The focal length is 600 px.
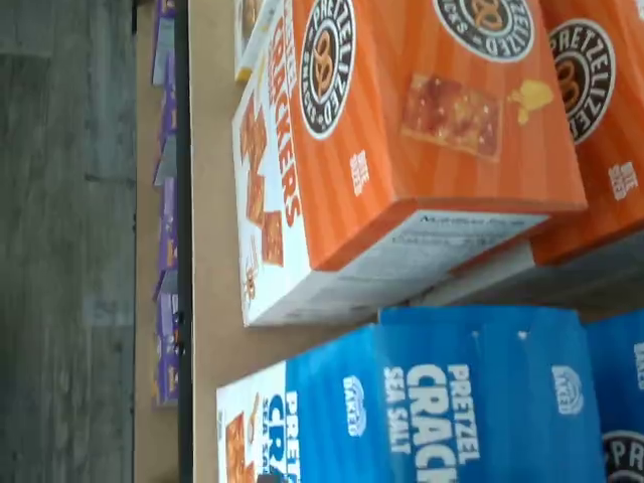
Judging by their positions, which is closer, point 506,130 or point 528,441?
point 528,441

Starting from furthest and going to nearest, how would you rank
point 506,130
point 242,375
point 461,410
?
point 242,375
point 506,130
point 461,410

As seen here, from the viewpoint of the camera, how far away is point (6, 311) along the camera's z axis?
99.4 cm

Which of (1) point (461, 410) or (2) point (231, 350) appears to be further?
(2) point (231, 350)

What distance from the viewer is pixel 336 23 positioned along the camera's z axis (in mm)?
218

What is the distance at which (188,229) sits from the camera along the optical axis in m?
0.405

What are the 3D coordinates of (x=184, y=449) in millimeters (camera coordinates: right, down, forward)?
(-90, 121, 374)

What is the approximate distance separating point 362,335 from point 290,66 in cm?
15.0

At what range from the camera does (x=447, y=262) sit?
249mm

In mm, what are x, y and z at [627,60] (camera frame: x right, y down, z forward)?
(116, -75, 240)

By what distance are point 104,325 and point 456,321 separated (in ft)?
3.197

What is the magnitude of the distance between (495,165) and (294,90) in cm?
10.8

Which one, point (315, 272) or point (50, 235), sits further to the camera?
point (50, 235)

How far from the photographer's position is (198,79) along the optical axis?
408mm

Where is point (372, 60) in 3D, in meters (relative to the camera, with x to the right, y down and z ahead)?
(0.013, -0.060, 0.192)

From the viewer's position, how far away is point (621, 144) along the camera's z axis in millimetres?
241

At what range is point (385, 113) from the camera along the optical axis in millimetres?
185

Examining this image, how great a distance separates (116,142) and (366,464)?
3.594ft

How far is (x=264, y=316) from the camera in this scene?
1.099 feet

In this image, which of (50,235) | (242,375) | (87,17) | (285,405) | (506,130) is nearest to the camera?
(506,130)

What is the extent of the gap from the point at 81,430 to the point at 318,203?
893mm

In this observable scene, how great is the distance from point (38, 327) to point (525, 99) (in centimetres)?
98.3

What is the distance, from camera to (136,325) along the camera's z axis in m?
1.001
